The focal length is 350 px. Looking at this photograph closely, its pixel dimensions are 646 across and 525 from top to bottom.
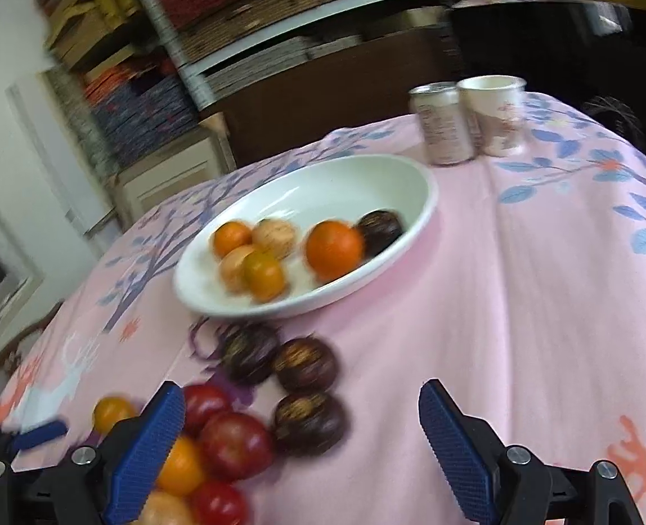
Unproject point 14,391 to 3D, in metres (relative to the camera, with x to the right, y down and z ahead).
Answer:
(-0.426, 0.168, 0.311)

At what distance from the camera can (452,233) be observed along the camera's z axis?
0.890 ft

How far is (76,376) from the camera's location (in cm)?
30.8

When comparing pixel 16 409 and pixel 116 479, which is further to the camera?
pixel 16 409

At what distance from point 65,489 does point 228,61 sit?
4.595 feet

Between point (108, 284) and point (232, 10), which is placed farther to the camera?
point (232, 10)

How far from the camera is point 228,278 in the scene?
0.290m

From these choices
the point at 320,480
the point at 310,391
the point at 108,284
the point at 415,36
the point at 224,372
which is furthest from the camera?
the point at 415,36

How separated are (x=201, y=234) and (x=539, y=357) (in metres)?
0.348

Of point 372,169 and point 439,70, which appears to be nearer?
point 372,169

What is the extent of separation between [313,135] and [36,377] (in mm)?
1078

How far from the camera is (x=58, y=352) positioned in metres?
0.347

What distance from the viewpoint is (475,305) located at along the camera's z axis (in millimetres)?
203

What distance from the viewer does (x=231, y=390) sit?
0.221 metres

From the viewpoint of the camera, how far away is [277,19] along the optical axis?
94.8 centimetres

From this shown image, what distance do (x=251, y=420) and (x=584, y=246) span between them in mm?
240

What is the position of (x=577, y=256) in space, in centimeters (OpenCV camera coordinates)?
(17.2, -0.8, 18.9)

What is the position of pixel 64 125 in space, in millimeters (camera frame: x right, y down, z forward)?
(-1158, -662, 1169)

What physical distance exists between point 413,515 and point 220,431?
101 mm

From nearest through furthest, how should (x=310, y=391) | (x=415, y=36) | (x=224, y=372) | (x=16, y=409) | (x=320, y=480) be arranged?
(x=320, y=480)
(x=310, y=391)
(x=224, y=372)
(x=16, y=409)
(x=415, y=36)

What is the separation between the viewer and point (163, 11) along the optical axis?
899mm

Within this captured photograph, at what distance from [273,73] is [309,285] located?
110.8 centimetres

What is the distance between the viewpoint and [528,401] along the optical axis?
0.455 feet
